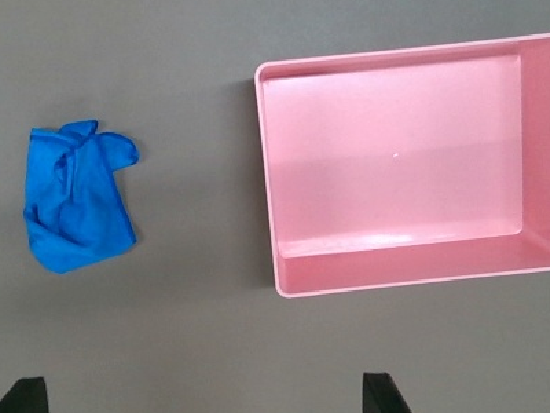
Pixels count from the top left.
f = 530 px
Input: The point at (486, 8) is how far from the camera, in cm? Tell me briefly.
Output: It's about 60.0cm away.
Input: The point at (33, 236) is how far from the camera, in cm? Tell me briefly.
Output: It's about 61.2cm away.
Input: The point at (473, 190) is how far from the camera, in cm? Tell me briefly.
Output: It's about 64.1cm away.
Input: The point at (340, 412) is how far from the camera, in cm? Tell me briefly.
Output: It's about 70.0cm away.
